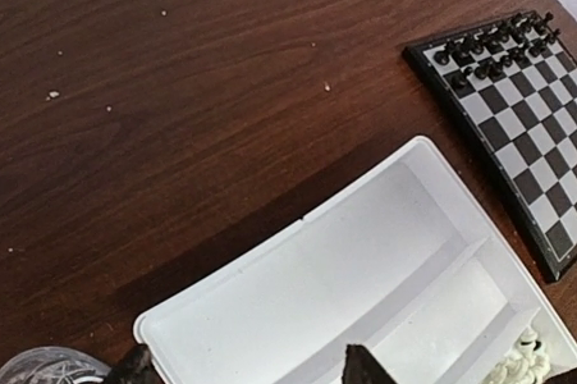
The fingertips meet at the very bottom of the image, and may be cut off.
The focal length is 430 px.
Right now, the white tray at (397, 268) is 26.4 centimeters from the gripper tips.
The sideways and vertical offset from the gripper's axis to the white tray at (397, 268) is 11.9 centimeters right and 13.8 centimeters down.
